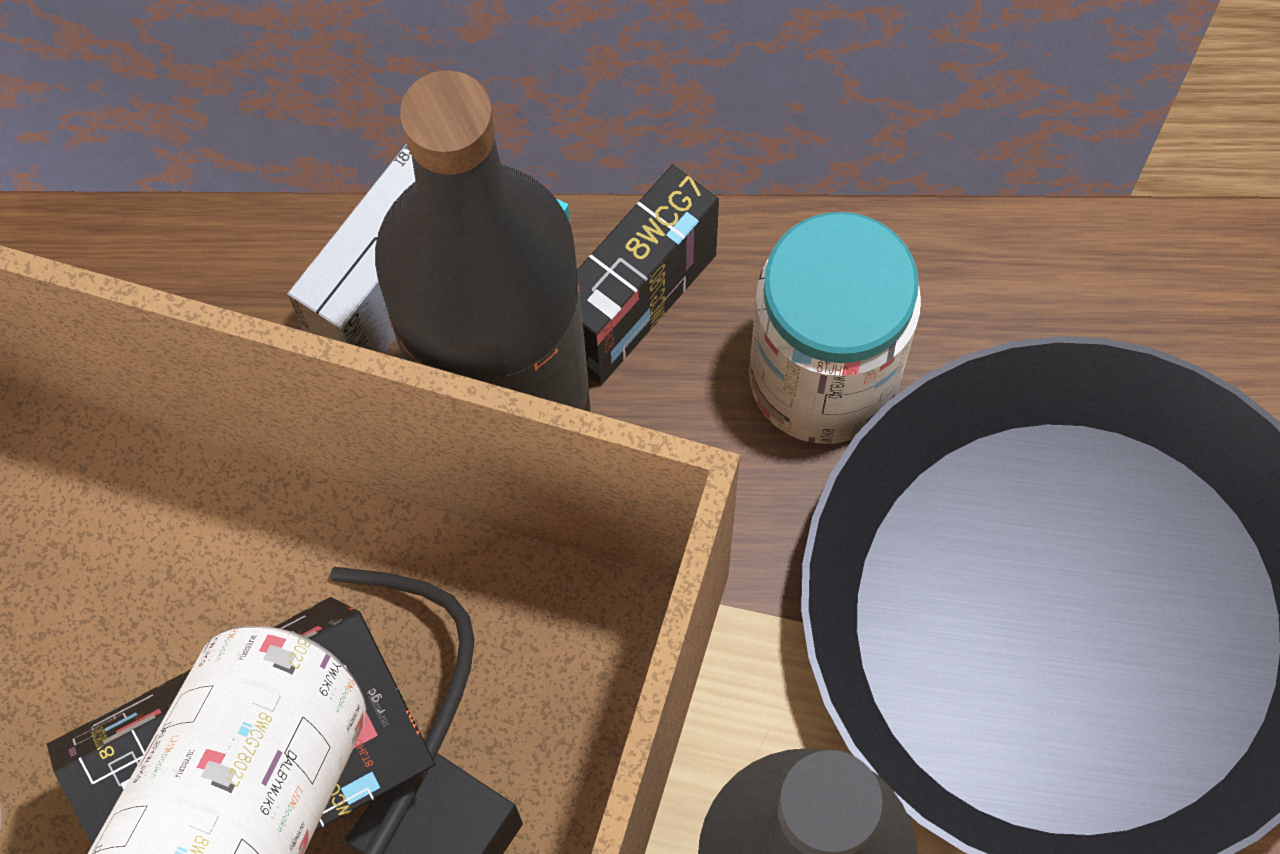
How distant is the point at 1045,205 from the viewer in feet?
3.42

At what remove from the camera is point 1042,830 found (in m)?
0.94

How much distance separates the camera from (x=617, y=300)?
958 millimetres

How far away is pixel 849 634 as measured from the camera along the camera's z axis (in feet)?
3.15

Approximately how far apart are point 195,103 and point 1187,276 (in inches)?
32.59

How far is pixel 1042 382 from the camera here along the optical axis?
3.226 feet

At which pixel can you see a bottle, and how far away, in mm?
[479,255], 788 mm

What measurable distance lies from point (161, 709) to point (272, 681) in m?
0.09

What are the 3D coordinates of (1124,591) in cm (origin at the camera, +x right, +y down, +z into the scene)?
(21.5, 7.3, 97.3)

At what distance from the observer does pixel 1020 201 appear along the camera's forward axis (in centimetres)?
104.2

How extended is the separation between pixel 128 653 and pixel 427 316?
0.843 ft

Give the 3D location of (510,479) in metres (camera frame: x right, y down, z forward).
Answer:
(-0.054, 0.022, 0.910)

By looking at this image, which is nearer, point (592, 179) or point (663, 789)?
point (663, 789)

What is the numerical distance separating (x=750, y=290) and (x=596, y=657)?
0.623ft

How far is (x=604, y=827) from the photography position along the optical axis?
30.58 inches

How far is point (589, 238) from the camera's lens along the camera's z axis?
103.8cm

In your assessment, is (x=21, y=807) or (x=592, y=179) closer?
(x=21, y=807)

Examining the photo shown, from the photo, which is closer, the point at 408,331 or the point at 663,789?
the point at 408,331
